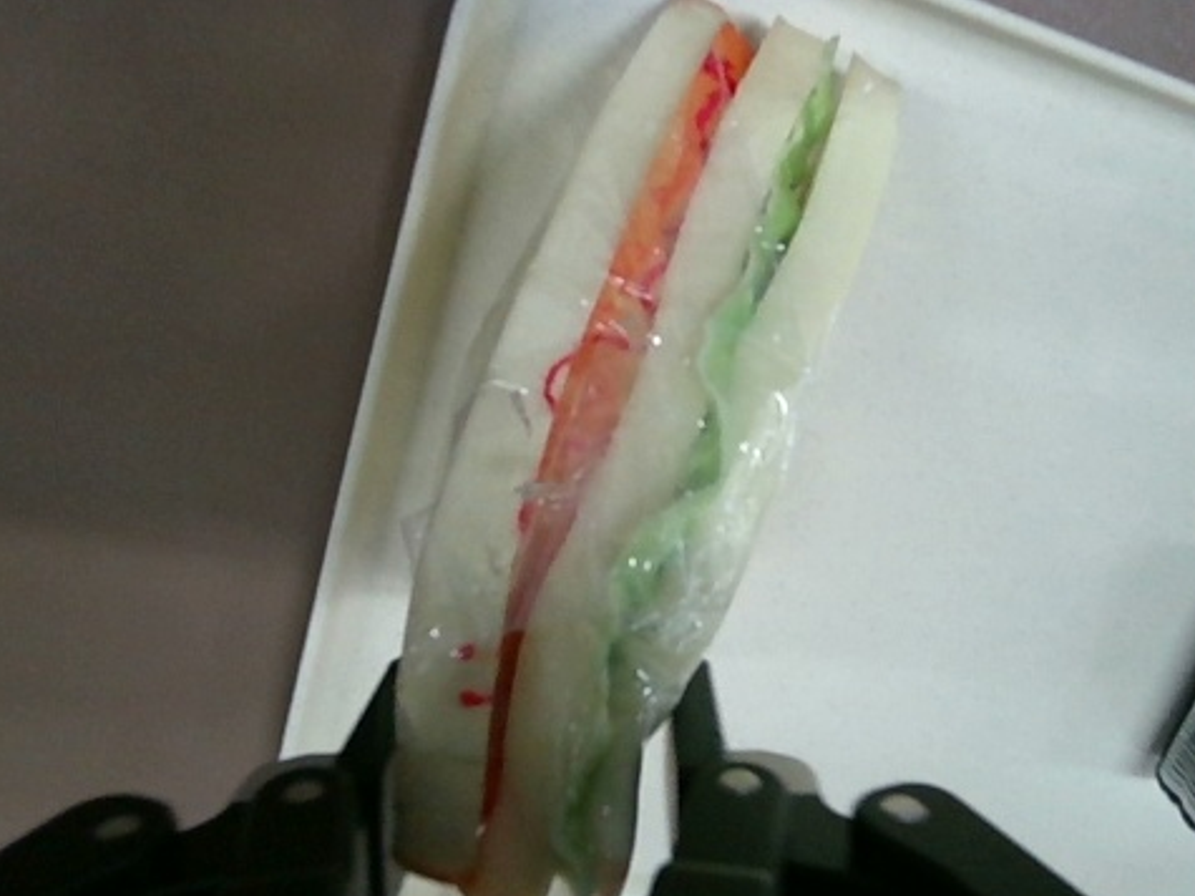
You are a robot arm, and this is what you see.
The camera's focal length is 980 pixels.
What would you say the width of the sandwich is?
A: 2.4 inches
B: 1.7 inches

B: 1.7 inches

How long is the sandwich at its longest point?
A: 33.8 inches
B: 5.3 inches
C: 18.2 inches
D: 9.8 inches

B: 5.3 inches

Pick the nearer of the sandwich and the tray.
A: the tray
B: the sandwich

B: the sandwich

